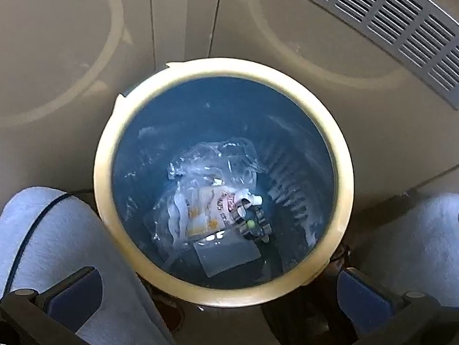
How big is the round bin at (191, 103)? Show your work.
Physical size: about 29.2 cm
Edge pixels: (94, 182), (353, 182)
Size in the image = 353 - 94 = 259 px
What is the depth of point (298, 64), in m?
0.425
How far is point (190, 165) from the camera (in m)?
0.573
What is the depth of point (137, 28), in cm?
35.4
